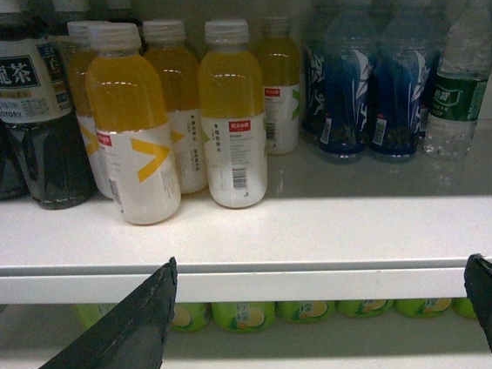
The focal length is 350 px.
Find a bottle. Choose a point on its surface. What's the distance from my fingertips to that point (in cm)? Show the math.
Where the fingertips would meet: pixel (315, 271), depth ≈ 10.1 cm
Bottle: pixel (231, 83), depth ≈ 32.6 cm
Ahead = object depth - fingertip depth = 32.6 - 10.1 = 22.5 cm
Right of the fingertips ≈ -5.9 cm
Down from the fingertips ≈ -12.7 cm
Straight-line distance = √(ahead² + right² + down²) = √(22.5² + (-5.9)² + (-12.7)²) = 26.5 cm
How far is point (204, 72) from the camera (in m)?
0.331
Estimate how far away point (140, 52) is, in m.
0.347
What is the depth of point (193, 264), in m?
0.313
